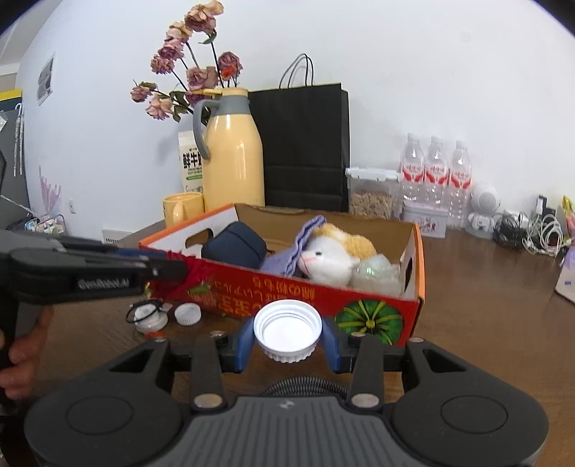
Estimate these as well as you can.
What's the camera's distance to the cream flask at [234, 162]?
A) 25.8 cm
B) 51.4 cm
B)
What's the camera's distance to the white-and-tan plush toy at [334, 255]?
A) 8.8 cm
B) 15.9 cm
C) 28.7 cm
D) 51.8 cm
C)
What's the camera's distance to the red cardboard box at [288, 287]?
A) 7.5 cm
B) 22.9 cm
C) 40.1 cm
D) 13.1 cm
B)
What's the camera's distance to the point at [507, 162]?
A) 124.0 cm
B) 48.9 cm
C) 77.9 cm
B)
